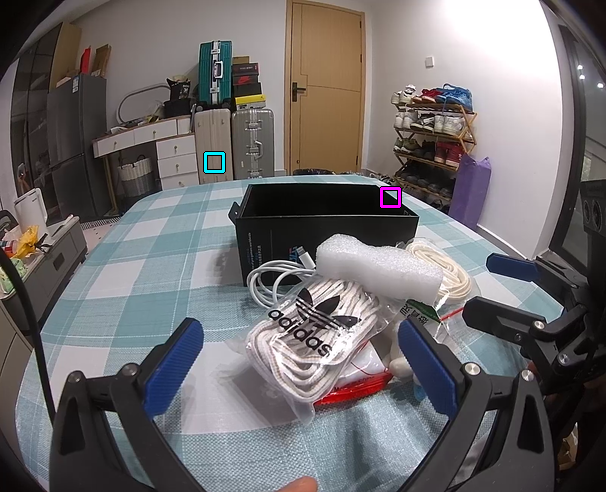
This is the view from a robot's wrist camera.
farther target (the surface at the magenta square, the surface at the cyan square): the surface at the cyan square
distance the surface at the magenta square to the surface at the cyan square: 6.0 feet
